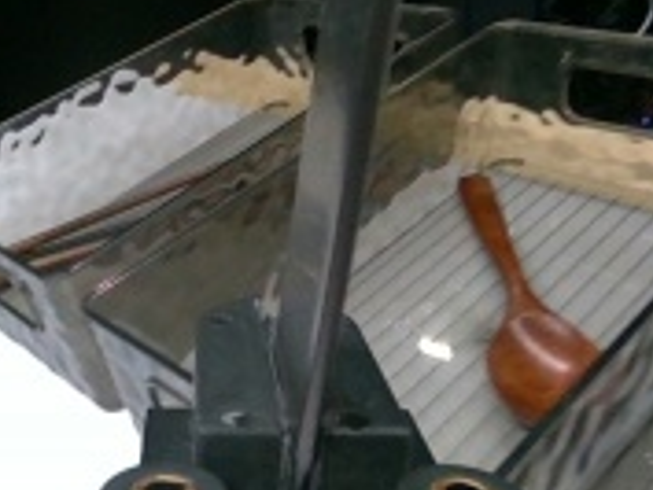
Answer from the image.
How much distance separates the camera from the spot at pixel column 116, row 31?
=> 1.237 m
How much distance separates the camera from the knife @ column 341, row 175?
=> 0.075 m
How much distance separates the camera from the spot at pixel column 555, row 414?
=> 0.203 m
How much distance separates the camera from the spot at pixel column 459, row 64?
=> 0.399 m
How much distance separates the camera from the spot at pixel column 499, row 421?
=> 0.300 m
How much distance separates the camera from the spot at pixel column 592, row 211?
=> 0.400 m
